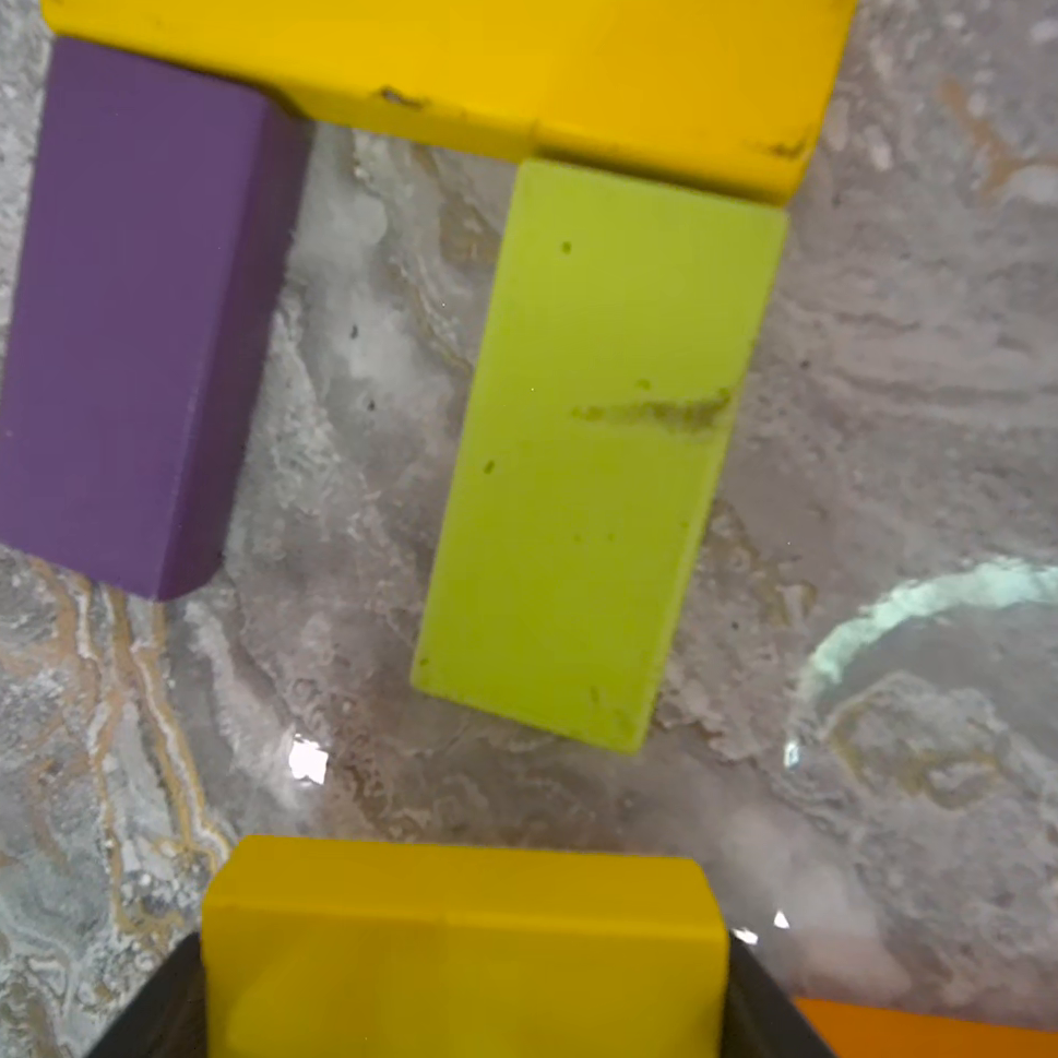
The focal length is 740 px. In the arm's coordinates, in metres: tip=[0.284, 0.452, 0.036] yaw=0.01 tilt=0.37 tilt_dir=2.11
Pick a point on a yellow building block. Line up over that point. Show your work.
Yellow building block: pixel (461, 1006)
Spot straight below the gripper: (454, 978)
Error right in the picture ≈ 0.003 m
Error up in the picture ≈ 0.005 m, ignoring height (the point only appears below the landing spot because of the viewpoint)
Picture right, in the arm's axes = (cos(yaw), sin(yaw)) = (cos(0.01), sin(0.01)) = (1.000, 0.010)
Picture up, in the arm's axes = (-sin(yaw), cos(yaw)) = (-0.010, 1.000)
Move = error right * picture right + error up * picture up = 0.003 * (1.000, 0.010) + 0.005 * (-0.010, 1.000) = (0.003, 0.005) m
New position = tip + move = (0.284, 0.452) + (0.003, 0.005) = (0.287, 0.457) m
Length of the move = sqrt(0.003^2 + 0.005^2) = 0.006 m
Lined up already (within 0.02 m)? 0.006 < 0.02, so yes
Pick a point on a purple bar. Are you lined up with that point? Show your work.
Purple bar: pixel (139, 312)
Spot straight below the gripper: (454, 978)
Error right in the picture ≈ -0.041 m
Error up in the picture ≈ 0.078 m
Picture right, in the arm's axes = (cos(yaw), sin(yaw)) = (cos(0.01), sin(0.01)) = (1.000, 0.010)
Picture up, in the arm's axes = (-sin(yaw), cos(yaw)) = (-0.010, 1.000)
Move = error right * picture right + error up * picture up = -0.041 * (1.000, 0.010) + 0.078 * (-0.010, 1.000) = (-0.042, 0.078) m
New position = tip + move = (0.284, 0.452) + (-0.042, 0.078) = (0.242, 0.530) m
Length of the move = sqrt((-0.042)^2 + 0.078^2) = 0.089 m
Lined up (within 0.02 m)? 0.089 >= 0.02, so no
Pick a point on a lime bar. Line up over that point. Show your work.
Lime bar: pixel (592, 449)
Spot straight below the gripper: (454, 978)
Error right in the picture ≈ 0.015 m
Error up in the picture ≈ 0.063 m
Picture right, in the arm's axes = (cos(yaw), sin(yaw)) = (cos(0.01), sin(0.01)) = (1.000, 0.010)
Picture up, in the arm's axes = (-sin(yaw), cos(yaw)) = (-0.010, 1.000)
Move = error right * picture right + error up * picture up = 0.015 * (1.000, 0.010) + 0.063 * (-0.010, 1.000) = (0.014, 0.063) m
New position = tip + move = (0.284, 0.452) + (0.014, 0.063) = (0.298, 0.515) m
Length of the move = sqrt(0.014^2 + 0.063^2) = 0.065 m
Lined up already (within 0.02 m)? 0.065 >= 0.02, so no
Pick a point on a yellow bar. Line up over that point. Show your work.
Yellow bar: pixel (455, 18)
Spot straight below the gripper: (454, 978)
Error right in the picture ≈ -0.001 m
Error up in the picture ≈ 0.106 m
Picture right, in the arm's axes = (cos(yaw), sin(yaw)) = (cos(0.01), sin(0.01)) = (1.000, 0.010)
Picture up, in the arm's axes = (-sin(yaw), cos(yaw)) = (-0.010, 1.000)
Move = error right * picture right + error up * picture up = -0.001 * (1.000, 0.010) + 0.106 * (-0.010, 1.000) = (-0.002, 0.106) m
New position = tip + move = (0.284, 0.452) + (-0.002, 0.106) = (0.282, 0.558) m
Length of the move = sqrt((-0.002)^2 + 0.106^2) = 0.106 m
Lined up already (within 0.02 m)? 0.106 >= 0.02, so no
